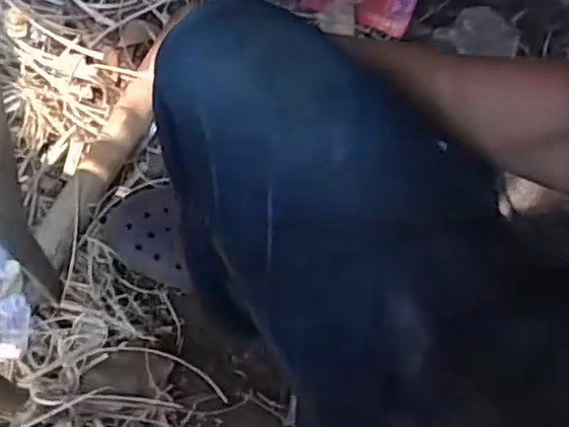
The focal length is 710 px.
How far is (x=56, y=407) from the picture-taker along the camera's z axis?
2.407 feet

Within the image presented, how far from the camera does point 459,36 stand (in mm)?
992

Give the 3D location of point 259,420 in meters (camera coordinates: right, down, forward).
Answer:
(-0.031, 0.231, 0.814)

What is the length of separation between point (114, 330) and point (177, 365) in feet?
0.266

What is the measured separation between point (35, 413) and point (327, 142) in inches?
18.64

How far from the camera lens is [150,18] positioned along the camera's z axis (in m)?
0.925

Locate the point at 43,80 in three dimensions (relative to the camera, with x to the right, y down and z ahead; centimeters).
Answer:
(-29.8, -16.4, 83.8)

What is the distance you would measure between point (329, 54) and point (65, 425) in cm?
51.7

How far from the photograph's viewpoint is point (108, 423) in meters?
0.766

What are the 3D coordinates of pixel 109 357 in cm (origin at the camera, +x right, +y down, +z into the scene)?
(-19.8, 16.3, 79.0)

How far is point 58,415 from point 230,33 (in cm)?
49.6

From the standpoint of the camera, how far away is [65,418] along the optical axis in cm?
74.8

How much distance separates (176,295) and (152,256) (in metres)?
0.073

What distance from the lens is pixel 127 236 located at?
79.8 centimetres

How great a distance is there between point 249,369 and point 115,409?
0.160 meters

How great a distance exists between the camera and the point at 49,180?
82.0 cm

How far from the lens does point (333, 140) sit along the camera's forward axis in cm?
45.9

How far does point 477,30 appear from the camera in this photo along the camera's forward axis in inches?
39.14
